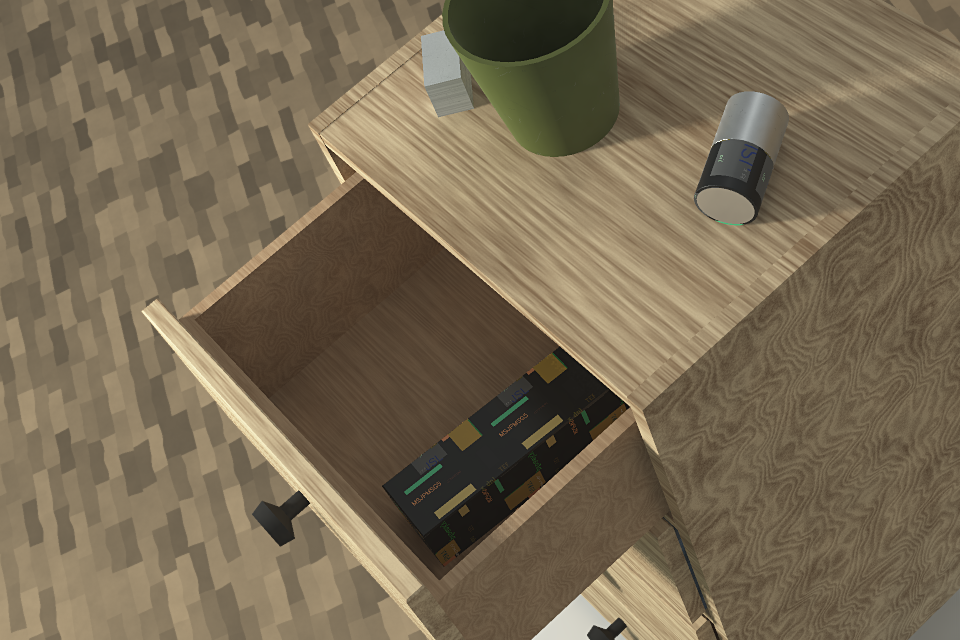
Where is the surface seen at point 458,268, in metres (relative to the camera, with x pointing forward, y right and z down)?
(0.989, -0.014, -0.033)

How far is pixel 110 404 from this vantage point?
273.7cm

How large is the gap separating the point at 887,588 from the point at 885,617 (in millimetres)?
46

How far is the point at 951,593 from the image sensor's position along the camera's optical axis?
48.46 inches

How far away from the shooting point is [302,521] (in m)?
2.497

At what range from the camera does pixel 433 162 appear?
857mm

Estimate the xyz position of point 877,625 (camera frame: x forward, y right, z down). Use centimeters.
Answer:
(115.5, 29.9, 23.0)

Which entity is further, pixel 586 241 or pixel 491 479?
pixel 491 479

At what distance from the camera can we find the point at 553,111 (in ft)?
2.604

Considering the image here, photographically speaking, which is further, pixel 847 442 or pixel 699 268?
pixel 847 442

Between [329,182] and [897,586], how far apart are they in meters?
1.903

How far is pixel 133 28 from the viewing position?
327.7 cm

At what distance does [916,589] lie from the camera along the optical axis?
116.6 cm

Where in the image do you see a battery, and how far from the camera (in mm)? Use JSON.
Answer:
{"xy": [741, 158], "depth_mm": 760}

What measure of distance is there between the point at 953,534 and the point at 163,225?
206.1cm

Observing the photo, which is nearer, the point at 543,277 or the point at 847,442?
the point at 543,277

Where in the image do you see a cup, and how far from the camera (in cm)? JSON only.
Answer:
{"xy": [548, 87], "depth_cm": 77.4}

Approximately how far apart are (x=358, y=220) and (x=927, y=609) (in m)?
0.587

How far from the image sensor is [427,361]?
37.65 inches
